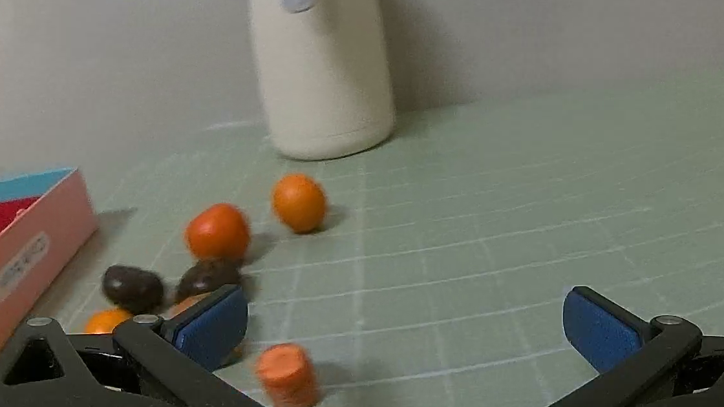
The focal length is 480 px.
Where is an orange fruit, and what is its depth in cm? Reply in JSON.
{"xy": [297, 201], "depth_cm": 29.8}
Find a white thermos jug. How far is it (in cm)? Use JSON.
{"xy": [319, 46], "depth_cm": 39.7}
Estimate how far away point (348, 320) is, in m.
0.22
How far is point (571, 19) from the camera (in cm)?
54.6
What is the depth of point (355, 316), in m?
0.23
